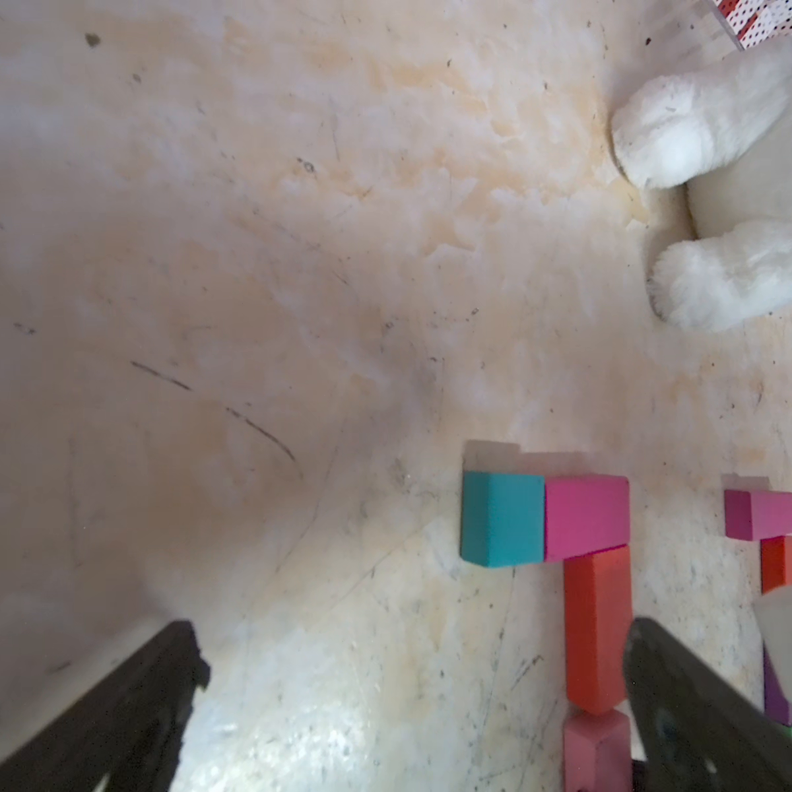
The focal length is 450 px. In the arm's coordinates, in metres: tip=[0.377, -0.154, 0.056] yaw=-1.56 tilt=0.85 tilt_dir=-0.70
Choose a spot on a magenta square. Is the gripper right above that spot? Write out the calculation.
Magenta square: at (588, 501)
Spot straight below the gripper: (320, 595)
Error right in the picture ≈ 0.111 m
Error up in the picture ≈ 0.020 m
Picture right, in the arm's axes = (cos(yaw), sin(yaw)) = (cos(-1.56), sin(-1.56)) = (0.011, -1.000)
Picture up, in the arm's axes = (-sin(yaw), cos(yaw)) = (1.000, 0.011)
Move = error right × picture right + error up × picture up = 0.111 × (0.011, -1.000) + 0.020 × (1.000, 0.011) = (0.021, -0.111) m
New position = tip + move = (0.377, -0.154) + (0.021, -0.111) = (0.398, -0.265) m
Distance to move = √(0.021² + (-0.111)²) = 0.113 m
Lined up (within 0.02 m)? 0.113 ≥ 0.02, so no
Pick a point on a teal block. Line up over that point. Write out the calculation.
Teal block: at (504, 499)
Spot straight below the gripper: (320, 595)
Error right in the picture ≈ 0.061 m
Error up in the picture ≈ 0.023 m
Picture right, in the arm's axes = (cos(yaw), sin(yaw)) = (cos(-1.56), sin(-1.56)) = (0.011, -1.000)
Picture up, in the arm's axes = (-sin(yaw), cos(yaw)) = (1.000, 0.011)
Move = error right × picture right + error up × picture up = 0.061 × (0.011, -1.000) + 0.023 × (1.000, 0.011) = (0.024, -0.061) m
New position = tip + move = (0.377, -0.154) + (0.024, -0.061) = (0.401, -0.215) m
Distance to move = √(0.024² + (-0.061)²) = 0.066 m
Already lined up (within 0.02 m)? 0.066 ≥ 0.02, so no
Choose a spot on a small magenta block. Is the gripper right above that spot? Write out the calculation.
Small magenta block: at (759, 518)
Spot straight below the gripper: (320, 595)
Error right in the picture ≈ 0.309 m
Error up in the picture ≈ 0.000 m
Picture right, in the arm's axes = (cos(yaw), sin(yaw)) = (cos(-1.56), sin(-1.56)) = (0.011, -1.000)
Picture up, in the arm's axes = (-sin(yaw), cos(yaw)) = (1.000, 0.011)
Move = error right × picture right + error up × picture up = 0.309 × (0.011, -1.000) + 0.000 × (1.000, 0.011) = (0.003, -0.309) m
New position = tip + move = (0.377, -0.154) + (0.003, -0.309) = (0.380, -0.463) m
Distance to move = √(0.003² + (-0.309)²) = 0.309 m
Lined up (within 0.02 m)? 0.309 ≥ 0.02, so no
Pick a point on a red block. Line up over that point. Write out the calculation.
Red block: at (596, 575)
Spot straight below the gripper: (320, 595)
Error right in the picture ≈ 0.118 m
Error up in the picture ≈ -0.008 m (as if seen from straight overhead; perspective puts the point's pixel above the landing spot)
Picture right, in the arm's axes = (cos(yaw), sin(yaw)) = (cos(-1.56), sin(-1.56)) = (0.011, -1.000)
Picture up, in the arm's axes = (-sin(yaw), cos(yaw)) = (1.000, 0.011)
Move = error right × picture right + error up × picture up = 0.118 × (0.011, -1.000) + (-0.008) × (1.000, 0.011) = (-0.007, -0.118) m
New position = tip + move = (0.377, -0.154) + (-0.007, -0.118) = (0.370, -0.272) m
Distance to move = √((-0.007)² + (-0.118)²) = 0.118 m
Already lined up (within 0.02 m)? 0.118 ≥ 0.02, so no
